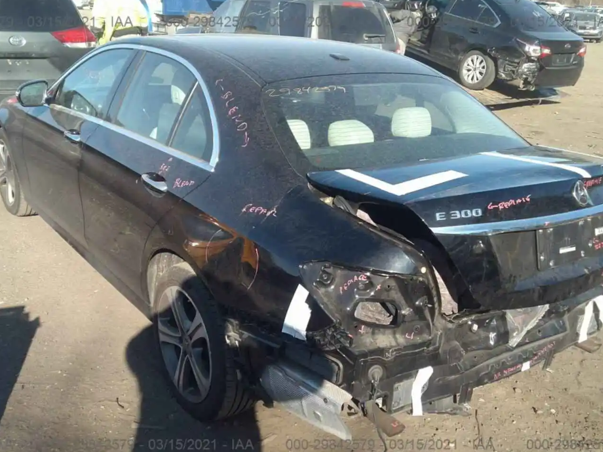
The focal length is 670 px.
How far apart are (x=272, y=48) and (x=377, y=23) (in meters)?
6.77

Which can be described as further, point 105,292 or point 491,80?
point 491,80

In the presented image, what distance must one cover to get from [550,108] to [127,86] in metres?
9.97

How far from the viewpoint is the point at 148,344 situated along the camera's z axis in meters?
3.93

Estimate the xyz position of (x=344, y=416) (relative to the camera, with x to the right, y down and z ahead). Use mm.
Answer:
(168, 747, 2577)

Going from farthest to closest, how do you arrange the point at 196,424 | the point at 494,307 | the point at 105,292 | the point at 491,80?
the point at 491,80, the point at 105,292, the point at 196,424, the point at 494,307

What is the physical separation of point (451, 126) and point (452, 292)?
1.25 metres

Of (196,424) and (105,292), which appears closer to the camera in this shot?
(196,424)

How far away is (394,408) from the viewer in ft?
8.27

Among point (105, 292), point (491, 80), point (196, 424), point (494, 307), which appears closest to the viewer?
point (494, 307)

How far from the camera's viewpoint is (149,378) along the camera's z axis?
11.8ft

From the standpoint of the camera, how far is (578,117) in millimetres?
11553

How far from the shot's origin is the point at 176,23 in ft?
64.9

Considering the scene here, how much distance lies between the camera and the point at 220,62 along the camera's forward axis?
338 centimetres

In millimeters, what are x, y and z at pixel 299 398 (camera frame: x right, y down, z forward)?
(-9, 670, 2553)

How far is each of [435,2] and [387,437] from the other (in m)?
11.5

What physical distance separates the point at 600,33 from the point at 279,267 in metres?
32.0

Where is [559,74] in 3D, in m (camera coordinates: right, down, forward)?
(4.40, -2.56, 11.74)

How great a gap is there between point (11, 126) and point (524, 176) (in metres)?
4.09

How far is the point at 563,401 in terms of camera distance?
358 cm

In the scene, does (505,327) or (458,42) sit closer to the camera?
(505,327)

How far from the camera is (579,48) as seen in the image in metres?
11.9

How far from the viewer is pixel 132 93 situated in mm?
3859
